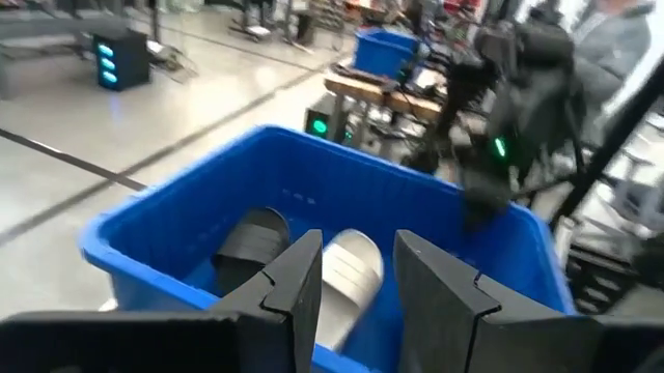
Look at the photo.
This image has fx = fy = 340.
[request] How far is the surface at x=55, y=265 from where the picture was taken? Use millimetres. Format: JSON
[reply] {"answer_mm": 1533}
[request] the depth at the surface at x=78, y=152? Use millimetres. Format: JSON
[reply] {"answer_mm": 2256}
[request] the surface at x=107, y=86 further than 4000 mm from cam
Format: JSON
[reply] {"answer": false}
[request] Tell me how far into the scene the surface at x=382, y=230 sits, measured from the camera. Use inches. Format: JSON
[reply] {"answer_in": 28.3}
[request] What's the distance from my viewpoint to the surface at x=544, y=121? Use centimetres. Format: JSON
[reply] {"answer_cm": 41.1}
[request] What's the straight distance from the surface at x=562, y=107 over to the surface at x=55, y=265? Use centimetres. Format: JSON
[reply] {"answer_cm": 198.0}
